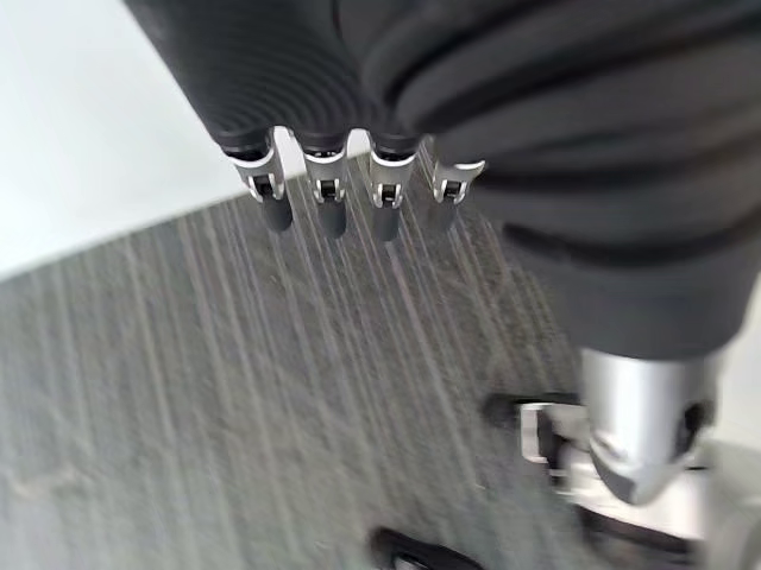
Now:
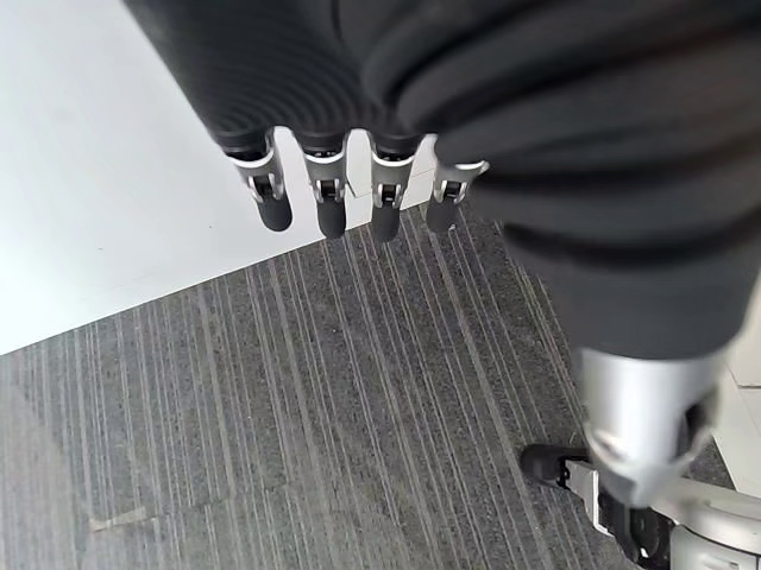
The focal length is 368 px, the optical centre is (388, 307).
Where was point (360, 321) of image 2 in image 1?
[300, 268]
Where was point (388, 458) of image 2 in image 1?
[329, 396]
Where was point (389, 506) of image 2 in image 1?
[331, 441]
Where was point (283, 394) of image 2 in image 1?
[222, 342]
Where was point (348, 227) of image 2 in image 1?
[287, 175]
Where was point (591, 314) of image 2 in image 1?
on the gripper
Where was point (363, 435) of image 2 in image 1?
[303, 376]
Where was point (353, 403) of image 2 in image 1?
[293, 346]
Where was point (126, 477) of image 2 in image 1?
[50, 436]
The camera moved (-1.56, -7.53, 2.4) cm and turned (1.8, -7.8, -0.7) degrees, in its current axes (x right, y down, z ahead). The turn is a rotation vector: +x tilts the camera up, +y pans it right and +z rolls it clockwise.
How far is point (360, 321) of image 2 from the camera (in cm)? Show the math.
Match in image 1: (300, 268)
Lens distortion: small
Without the rotation = (300, 268) rotated by (-1.8, 7.8, 0.7) degrees = (352, 280)
Disparity in y = 280 − 321 = -41 px
Pixels from centre = 280 − 307 = -27 px
Depth = (focal length × move down − pixels from centre × move ahead) / disparity = (368 × (-7.53) − (-27) × 2.4) / (-41) = (-2771.04 − (-64.8)) / (-41) = -2706.24 / (-41) = 66.0 cm
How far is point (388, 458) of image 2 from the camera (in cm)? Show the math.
Match in image 1: (329, 396)
Lens distortion: small
Without the rotation = (329, 396) rotated by (-1.8, 7.8, 0.7) degrees = (378, 407)
Disparity in y = 407 − 458 = -51 px
Pixels from centre = 407 − 307 = 100 px
Depth = (focal length × move down − pixels from centre × move ahead) / disparity = (368 × (-7.53) − 100 × 2.4) / (-51) = (-2771.04 − 240) / (-51) = -3011.04 / (-51) = 59.0 cm
